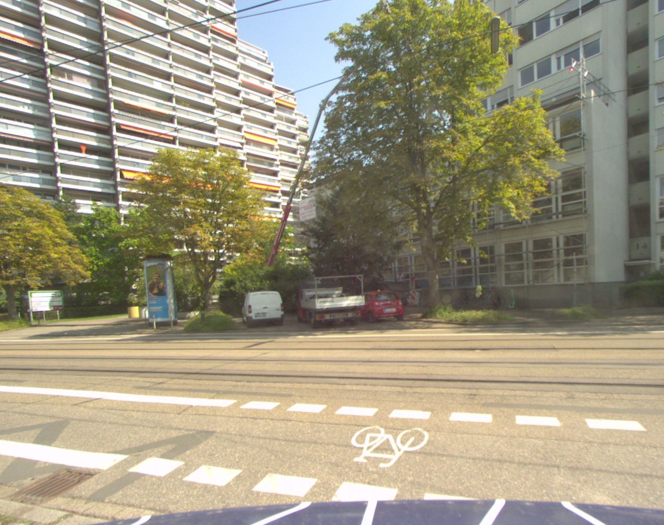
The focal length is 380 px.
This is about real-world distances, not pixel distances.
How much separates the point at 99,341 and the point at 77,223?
3391 cm

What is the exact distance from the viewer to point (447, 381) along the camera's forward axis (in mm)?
5625

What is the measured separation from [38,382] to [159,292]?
577 inches

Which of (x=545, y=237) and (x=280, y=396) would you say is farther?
(x=545, y=237)

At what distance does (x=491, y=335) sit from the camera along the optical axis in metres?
10.5

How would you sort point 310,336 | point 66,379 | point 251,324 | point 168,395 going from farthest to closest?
point 251,324
point 310,336
point 66,379
point 168,395

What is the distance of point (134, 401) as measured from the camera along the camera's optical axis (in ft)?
21.4

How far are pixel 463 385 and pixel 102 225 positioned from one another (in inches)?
1733

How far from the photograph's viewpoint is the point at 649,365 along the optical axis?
562 cm

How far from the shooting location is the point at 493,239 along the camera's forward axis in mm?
24317

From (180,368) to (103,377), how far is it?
1.52 meters

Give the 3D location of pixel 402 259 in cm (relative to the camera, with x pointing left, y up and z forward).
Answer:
(-618, 14, 3186)

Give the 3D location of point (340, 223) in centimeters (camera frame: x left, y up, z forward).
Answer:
(-49, 173, 1795)

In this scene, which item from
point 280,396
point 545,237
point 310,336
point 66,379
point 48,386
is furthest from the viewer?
point 545,237

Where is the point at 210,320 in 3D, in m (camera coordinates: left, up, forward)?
(5.95, -3.01, 19.55)

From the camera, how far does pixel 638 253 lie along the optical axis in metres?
24.0

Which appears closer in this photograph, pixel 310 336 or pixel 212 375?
pixel 212 375

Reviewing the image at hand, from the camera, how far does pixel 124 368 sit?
9.75 m

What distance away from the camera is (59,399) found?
6968 millimetres

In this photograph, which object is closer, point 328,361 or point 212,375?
point 212,375

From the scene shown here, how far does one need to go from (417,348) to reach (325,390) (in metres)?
3.65

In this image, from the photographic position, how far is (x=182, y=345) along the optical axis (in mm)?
13813

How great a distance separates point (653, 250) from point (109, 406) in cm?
2963
